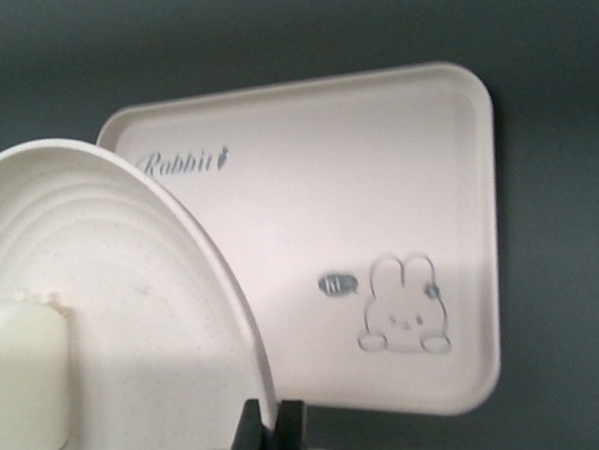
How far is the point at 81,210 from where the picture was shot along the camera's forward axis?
0.664 feet

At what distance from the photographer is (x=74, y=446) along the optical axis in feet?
0.710

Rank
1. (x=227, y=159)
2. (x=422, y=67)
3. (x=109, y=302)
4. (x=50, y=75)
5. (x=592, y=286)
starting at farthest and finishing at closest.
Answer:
1. (x=50, y=75)
2. (x=227, y=159)
3. (x=422, y=67)
4. (x=592, y=286)
5. (x=109, y=302)

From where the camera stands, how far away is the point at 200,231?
17.5cm

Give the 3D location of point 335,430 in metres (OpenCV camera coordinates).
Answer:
(0.024, 0.140, 0.345)

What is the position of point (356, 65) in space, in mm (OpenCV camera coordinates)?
(40, -112, 371)

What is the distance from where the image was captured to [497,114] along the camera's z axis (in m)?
0.336

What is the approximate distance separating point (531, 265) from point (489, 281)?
2.7 cm

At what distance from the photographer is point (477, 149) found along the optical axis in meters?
0.335

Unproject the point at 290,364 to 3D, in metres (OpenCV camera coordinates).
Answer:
(-0.006, 0.098, 0.359)

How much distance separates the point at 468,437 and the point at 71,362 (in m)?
0.238

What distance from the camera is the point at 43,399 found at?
0.684 ft

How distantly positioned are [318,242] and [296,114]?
0.094m

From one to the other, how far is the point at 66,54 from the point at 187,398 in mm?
385

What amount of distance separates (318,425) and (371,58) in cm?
25.6

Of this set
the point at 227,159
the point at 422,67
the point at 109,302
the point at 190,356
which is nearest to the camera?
the point at 190,356

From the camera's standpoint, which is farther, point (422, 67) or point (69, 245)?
point (422, 67)

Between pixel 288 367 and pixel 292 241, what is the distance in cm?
8.9

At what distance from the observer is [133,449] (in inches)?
7.75

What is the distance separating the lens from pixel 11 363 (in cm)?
20.1

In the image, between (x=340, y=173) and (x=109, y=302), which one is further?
(x=340, y=173)

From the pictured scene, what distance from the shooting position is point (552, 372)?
1.007 feet

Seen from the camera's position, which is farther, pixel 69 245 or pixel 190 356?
pixel 69 245
